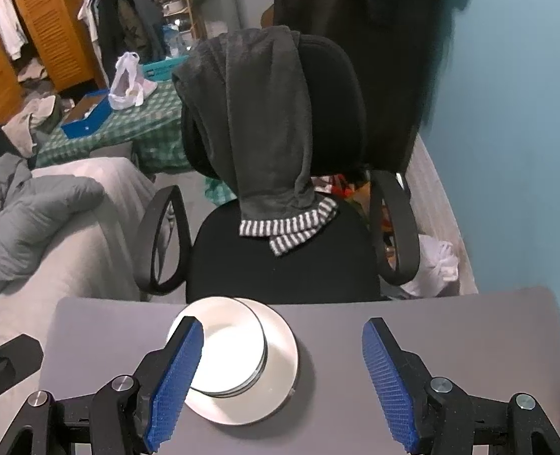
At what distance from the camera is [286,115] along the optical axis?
65.0 cm

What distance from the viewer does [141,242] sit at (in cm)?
60.4

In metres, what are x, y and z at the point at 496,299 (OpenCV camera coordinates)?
(0.345, 0.109, 0.399)

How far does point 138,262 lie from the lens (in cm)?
57.8

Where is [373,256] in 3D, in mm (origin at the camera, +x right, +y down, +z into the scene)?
(216, 66, 694)

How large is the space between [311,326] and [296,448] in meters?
0.171

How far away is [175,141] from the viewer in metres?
1.409

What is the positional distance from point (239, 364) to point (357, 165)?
21.97 inches

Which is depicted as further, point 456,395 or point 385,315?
point 385,315

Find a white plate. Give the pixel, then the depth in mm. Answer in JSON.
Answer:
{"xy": [282, 363], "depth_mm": 339}

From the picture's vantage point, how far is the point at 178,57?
1.520 meters

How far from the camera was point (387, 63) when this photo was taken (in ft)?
2.520

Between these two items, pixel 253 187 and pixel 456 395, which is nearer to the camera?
pixel 456 395

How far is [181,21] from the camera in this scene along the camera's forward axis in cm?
149.6

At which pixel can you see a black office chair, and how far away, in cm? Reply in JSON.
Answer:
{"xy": [284, 277], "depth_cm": 69.7}

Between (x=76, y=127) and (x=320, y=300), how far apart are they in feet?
4.790

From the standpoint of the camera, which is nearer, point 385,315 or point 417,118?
point 385,315

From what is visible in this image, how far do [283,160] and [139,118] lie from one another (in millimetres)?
977

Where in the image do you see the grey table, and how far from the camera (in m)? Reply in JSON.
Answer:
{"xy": [336, 452], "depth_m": 0.310}

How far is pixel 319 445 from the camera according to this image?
0.318 m
